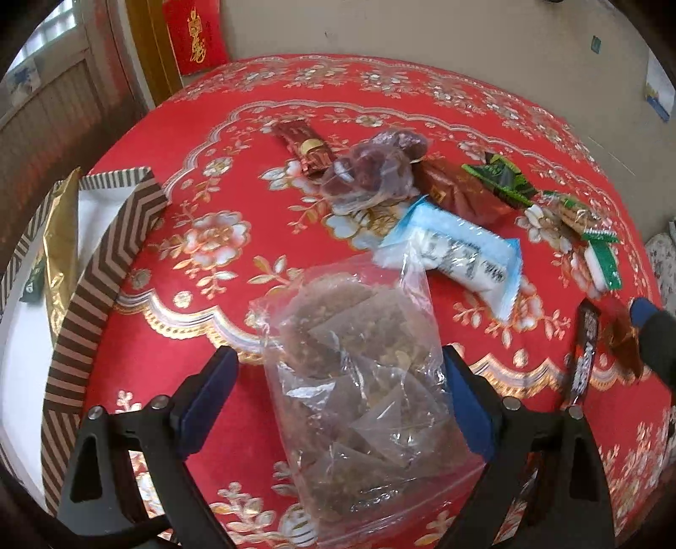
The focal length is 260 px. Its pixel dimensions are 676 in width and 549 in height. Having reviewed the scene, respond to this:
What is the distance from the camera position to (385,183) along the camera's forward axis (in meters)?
0.132

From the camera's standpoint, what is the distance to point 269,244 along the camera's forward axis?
0.498 ft

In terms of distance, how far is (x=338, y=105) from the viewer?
247mm

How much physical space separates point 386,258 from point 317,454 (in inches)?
4.03

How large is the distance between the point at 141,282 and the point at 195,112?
0.268m

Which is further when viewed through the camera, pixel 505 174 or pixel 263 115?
pixel 263 115

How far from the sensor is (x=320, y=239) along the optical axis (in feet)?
0.506

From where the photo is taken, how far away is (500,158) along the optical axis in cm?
16.0

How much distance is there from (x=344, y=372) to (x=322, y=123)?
229mm

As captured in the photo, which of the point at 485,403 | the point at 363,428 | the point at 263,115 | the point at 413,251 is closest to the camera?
the point at 485,403

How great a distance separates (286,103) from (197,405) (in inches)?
12.12

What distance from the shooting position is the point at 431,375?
0.101m

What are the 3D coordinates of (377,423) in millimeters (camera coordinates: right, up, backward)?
(17, -59, -94)

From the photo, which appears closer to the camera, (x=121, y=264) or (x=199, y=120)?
(x=121, y=264)

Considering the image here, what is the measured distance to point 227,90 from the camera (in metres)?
0.296

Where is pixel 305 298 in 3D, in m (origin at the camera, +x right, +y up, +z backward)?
(-0.014, -0.010, -0.124)

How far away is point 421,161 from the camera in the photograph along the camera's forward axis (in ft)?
0.529

